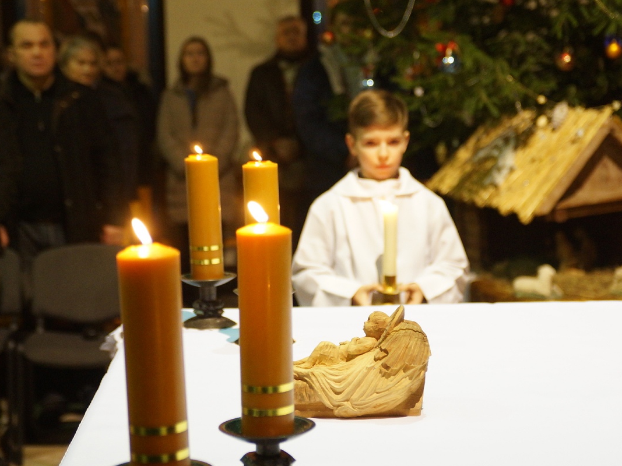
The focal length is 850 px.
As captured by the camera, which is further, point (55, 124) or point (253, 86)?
point (253, 86)

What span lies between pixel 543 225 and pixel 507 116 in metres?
0.62

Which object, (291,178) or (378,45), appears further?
(291,178)

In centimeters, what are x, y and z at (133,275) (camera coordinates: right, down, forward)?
(-20, 5, 93)

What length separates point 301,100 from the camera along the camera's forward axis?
16.6 ft

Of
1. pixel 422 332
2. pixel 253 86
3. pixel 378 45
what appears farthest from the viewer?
pixel 253 86

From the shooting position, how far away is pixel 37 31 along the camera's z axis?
446 cm

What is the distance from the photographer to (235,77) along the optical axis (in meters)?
7.38

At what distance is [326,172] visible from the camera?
202 inches

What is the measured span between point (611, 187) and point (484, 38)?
110 cm

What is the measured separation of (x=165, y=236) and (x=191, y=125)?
1.28 metres

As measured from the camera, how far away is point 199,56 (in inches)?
232

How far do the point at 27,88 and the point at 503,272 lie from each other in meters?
2.69

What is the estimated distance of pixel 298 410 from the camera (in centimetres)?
147

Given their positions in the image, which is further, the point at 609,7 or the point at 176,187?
the point at 176,187

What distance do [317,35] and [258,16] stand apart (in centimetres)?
54

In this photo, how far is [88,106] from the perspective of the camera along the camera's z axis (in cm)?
473

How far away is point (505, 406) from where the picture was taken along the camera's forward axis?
1.52 meters

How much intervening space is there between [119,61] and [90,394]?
2735 millimetres

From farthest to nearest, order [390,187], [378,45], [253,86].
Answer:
[253,86]
[378,45]
[390,187]

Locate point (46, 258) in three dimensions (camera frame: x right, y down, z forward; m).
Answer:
(-1.35, 0.13, 4.32)

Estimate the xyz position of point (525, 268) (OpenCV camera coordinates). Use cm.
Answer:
(108, 18, 429)

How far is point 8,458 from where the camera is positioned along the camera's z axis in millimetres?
4083
